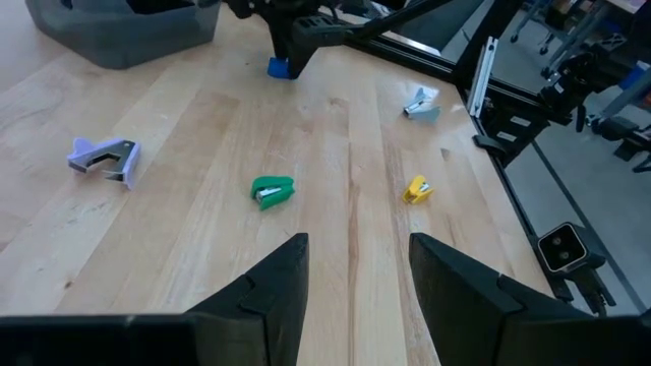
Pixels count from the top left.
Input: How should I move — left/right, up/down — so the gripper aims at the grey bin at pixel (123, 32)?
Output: 22.6 centimetres left and 9.1 centimetres up to line up with the grey bin.
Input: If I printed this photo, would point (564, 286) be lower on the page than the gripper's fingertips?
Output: Yes.
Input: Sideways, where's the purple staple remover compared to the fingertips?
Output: Approximately 18.6 centimetres left.
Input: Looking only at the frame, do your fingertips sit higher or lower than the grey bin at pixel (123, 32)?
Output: In the frame, the fingertips appear lower than the grey bin at pixel (123, 32).
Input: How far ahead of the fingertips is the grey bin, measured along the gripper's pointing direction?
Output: About 27.9 centimetres along the axis.
